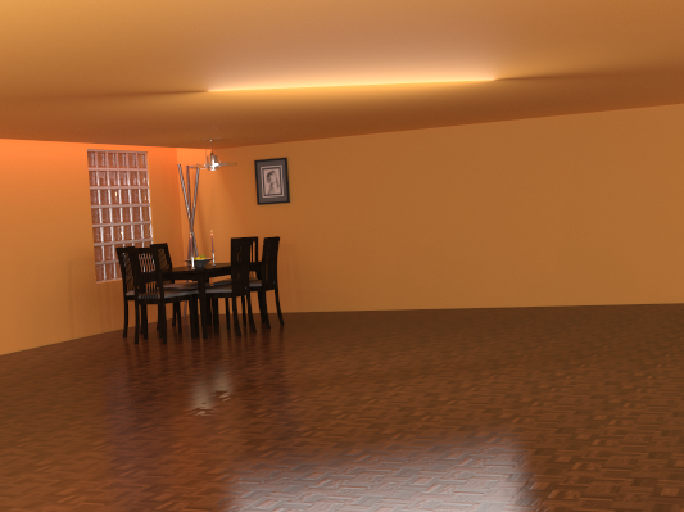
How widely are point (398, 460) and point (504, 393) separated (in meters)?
1.57

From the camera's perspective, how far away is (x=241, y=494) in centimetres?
405

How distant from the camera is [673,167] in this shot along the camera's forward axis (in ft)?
33.2

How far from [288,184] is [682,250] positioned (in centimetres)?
376

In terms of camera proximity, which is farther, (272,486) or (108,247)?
(108,247)

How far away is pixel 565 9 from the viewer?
14.9ft

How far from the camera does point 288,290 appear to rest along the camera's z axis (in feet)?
37.8

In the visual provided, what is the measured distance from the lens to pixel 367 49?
522 centimetres

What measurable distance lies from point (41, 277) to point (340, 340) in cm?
275

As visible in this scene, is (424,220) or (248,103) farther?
(424,220)

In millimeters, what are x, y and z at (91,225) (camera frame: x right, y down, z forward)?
(-2312, -285, 10367)

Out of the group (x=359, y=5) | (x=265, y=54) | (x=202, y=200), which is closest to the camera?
(x=359, y=5)

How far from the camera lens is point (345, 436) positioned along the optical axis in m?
5.01

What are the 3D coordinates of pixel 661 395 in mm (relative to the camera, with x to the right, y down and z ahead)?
(1529, 674, 5637)

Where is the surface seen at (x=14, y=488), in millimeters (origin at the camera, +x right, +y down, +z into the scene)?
(-1266, 901, 4311)

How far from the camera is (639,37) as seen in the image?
5.55 m

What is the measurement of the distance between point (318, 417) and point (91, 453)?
1.15m

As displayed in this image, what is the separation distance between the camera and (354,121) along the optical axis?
30.7 feet

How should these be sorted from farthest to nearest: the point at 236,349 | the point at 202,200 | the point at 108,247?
the point at 202,200, the point at 108,247, the point at 236,349

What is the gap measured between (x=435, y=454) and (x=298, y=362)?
3108 mm

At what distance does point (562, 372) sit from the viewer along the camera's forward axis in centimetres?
654

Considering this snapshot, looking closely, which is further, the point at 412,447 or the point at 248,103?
the point at 248,103

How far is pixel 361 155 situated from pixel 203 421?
19.5 feet
